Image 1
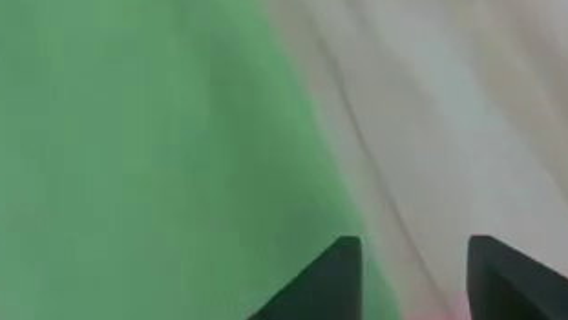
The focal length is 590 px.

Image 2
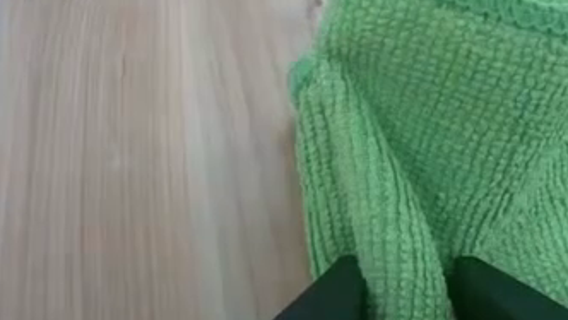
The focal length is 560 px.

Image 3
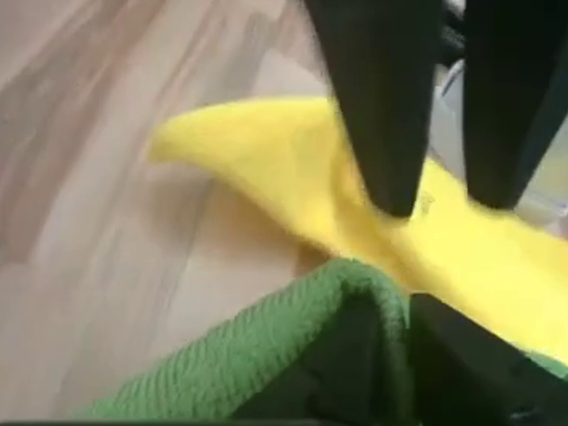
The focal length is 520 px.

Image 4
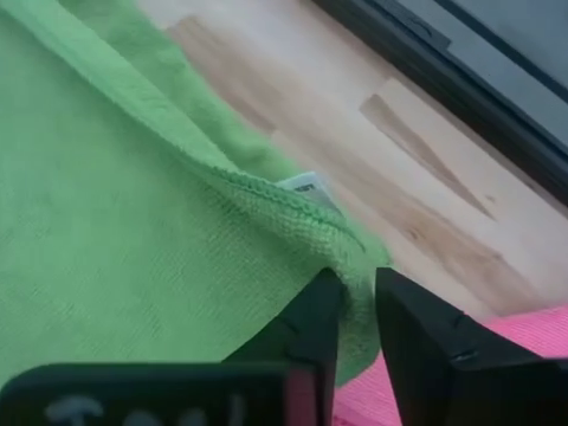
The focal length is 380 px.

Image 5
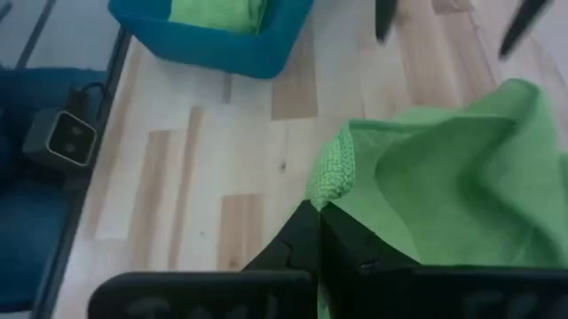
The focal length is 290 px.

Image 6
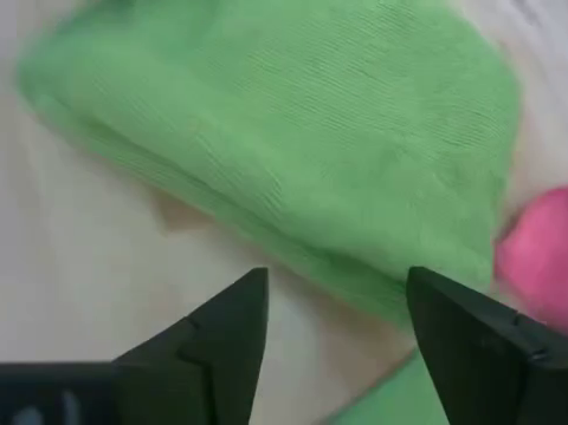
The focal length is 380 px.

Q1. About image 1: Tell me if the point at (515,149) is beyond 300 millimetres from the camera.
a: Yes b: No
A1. b: No

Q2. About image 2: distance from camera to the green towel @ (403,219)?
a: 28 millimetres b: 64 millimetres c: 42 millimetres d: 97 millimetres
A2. d: 97 millimetres

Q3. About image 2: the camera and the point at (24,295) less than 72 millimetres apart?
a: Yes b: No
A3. b: No

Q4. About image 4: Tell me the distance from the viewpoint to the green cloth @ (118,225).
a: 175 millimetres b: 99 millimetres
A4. a: 175 millimetres

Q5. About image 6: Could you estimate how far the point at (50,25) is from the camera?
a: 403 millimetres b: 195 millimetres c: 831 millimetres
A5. b: 195 millimetres

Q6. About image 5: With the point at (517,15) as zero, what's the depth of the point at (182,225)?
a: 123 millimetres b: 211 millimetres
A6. a: 123 millimetres

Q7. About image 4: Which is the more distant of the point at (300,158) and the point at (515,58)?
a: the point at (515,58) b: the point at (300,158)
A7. a: the point at (515,58)

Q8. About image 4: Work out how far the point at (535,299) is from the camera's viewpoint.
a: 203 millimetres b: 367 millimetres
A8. a: 203 millimetres

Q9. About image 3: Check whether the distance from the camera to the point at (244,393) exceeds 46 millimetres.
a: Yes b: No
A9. a: Yes

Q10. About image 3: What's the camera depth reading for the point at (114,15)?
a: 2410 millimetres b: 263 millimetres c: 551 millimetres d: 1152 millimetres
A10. b: 263 millimetres

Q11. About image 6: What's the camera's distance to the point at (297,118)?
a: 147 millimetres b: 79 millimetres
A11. a: 147 millimetres

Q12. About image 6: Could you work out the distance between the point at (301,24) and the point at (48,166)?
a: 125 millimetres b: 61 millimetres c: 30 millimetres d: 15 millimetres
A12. a: 125 millimetres

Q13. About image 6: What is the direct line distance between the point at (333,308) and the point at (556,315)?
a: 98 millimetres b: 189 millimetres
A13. a: 98 millimetres

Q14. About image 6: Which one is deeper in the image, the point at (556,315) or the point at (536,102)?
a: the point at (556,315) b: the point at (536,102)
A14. b: the point at (536,102)

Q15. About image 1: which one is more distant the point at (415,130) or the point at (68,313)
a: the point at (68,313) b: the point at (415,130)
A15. b: the point at (415,130)

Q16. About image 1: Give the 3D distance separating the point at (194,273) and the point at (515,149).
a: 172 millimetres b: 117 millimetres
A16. b: 117 millimetres

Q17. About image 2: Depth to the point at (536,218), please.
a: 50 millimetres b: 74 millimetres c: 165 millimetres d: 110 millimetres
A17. d: 110 millimetres

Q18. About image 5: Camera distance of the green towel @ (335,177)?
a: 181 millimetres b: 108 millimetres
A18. b: 108 millimetres

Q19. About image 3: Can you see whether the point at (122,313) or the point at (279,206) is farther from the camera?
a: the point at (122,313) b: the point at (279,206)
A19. b: the point at (279,206)

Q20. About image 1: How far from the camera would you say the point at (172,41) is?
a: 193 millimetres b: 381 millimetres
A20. a: 193 millimetres

